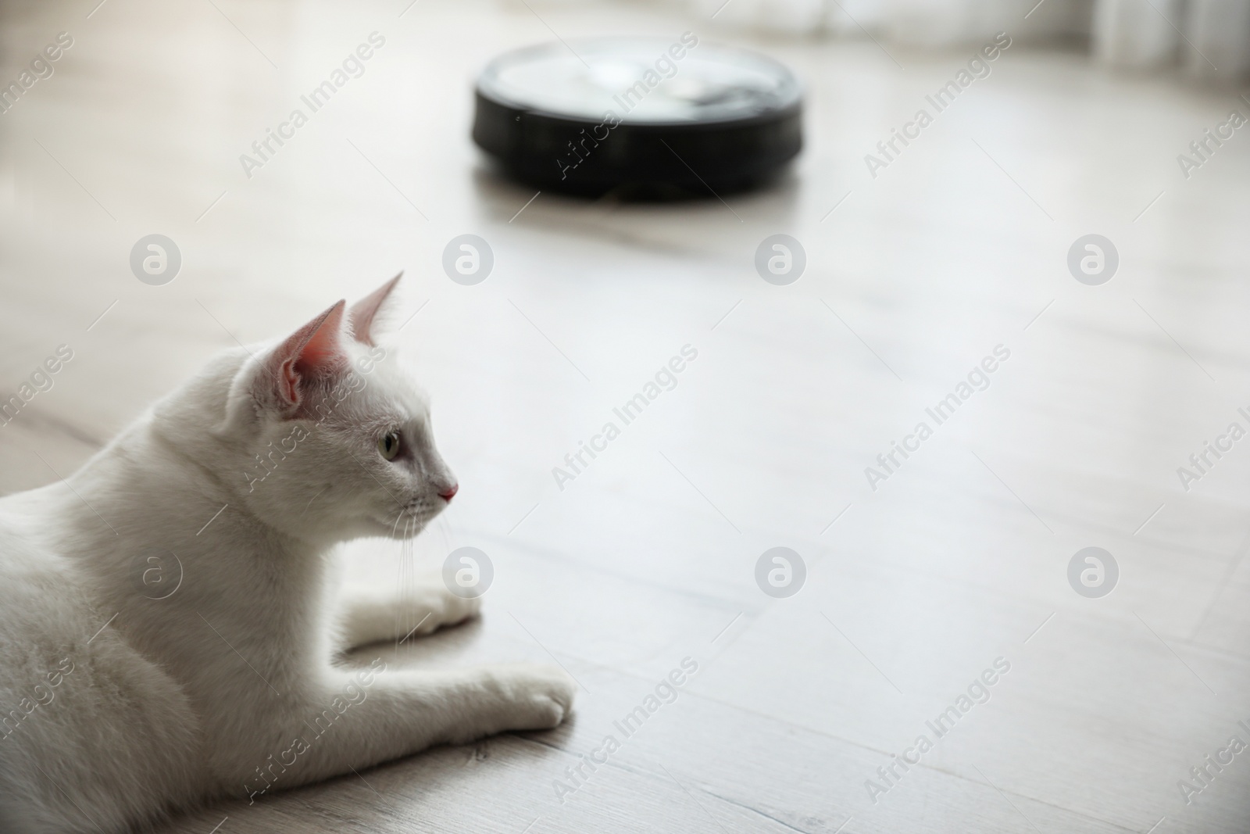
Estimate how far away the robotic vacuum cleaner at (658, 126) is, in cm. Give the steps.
Endpoints: (474, 116), (803, 116)
Real size ≈ 25.9 cm
Apparent size = 803 - 474 = 329 px
Focal length ≈ 3330 px
Distance from the camera = focal length * real size / apparent size = 3330 * 25.9 / 329 = 262.1 cm
